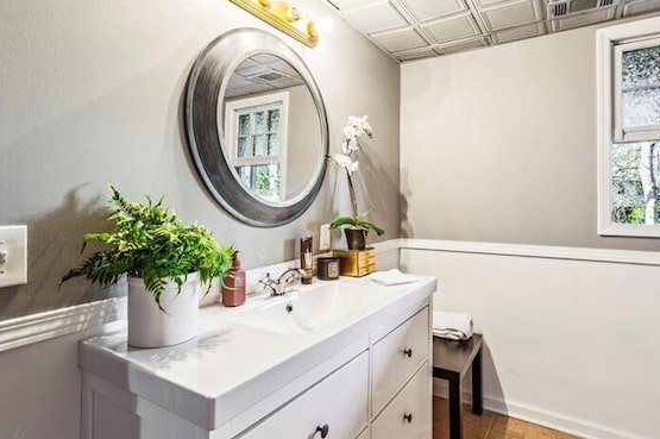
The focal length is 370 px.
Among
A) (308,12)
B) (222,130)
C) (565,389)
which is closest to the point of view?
(222,130)

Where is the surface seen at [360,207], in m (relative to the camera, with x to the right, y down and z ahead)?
(0.18, -0.07, 2.13)

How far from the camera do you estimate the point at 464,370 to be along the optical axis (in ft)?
5.87

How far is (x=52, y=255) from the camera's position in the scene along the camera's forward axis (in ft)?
3.06

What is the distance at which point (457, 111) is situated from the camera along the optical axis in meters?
2.33

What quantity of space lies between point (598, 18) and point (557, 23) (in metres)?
0.19

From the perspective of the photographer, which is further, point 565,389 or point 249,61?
point 565,389

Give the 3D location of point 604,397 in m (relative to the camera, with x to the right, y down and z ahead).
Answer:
(1.47, 0.95, 1.93)

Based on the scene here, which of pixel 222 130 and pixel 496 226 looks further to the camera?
pixel 496 226

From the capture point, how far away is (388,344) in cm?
130

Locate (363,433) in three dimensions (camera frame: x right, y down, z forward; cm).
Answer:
(11, 66, 116)

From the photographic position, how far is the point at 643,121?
1.87 metres

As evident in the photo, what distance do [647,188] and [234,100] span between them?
6.85ft

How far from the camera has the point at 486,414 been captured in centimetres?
221

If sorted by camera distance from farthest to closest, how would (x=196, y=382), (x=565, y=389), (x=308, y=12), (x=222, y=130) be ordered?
(x=565, y=389), (x=308, y=12), (x=222, y=130), (x=196, y=382)

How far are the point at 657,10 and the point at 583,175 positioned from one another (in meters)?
0.86

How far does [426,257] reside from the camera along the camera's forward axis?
2.45 metres

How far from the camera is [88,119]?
0.99m

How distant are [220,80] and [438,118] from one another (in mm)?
1554

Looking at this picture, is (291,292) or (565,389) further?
(565,389)

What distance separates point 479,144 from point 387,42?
32.9 inches

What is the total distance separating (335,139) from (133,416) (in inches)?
56.7

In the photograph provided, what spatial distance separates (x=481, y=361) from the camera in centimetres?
224
